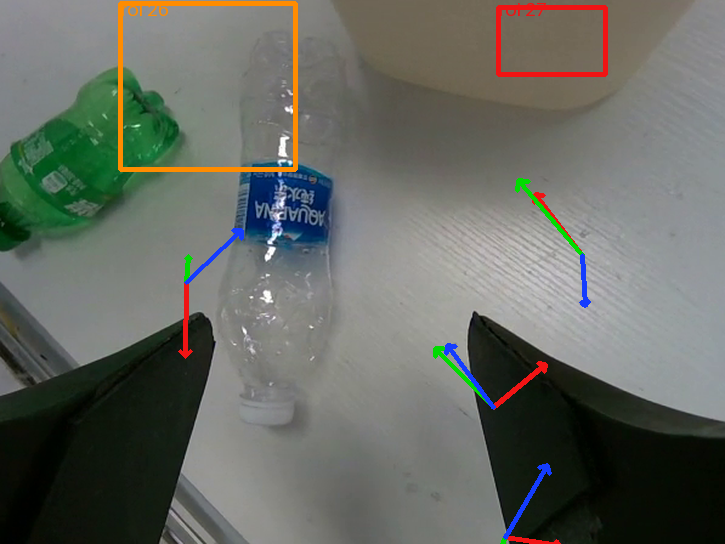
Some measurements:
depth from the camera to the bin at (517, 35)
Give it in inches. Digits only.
8.5
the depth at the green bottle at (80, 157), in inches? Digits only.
11.8
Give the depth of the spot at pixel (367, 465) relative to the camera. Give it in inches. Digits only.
11.6
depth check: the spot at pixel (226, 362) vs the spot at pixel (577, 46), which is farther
spot at pixel (226, 362)
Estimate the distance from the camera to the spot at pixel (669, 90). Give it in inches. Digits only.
10.9
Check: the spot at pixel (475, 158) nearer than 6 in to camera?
No.
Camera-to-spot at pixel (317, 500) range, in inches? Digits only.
11.8
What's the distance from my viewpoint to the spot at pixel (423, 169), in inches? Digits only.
11.9
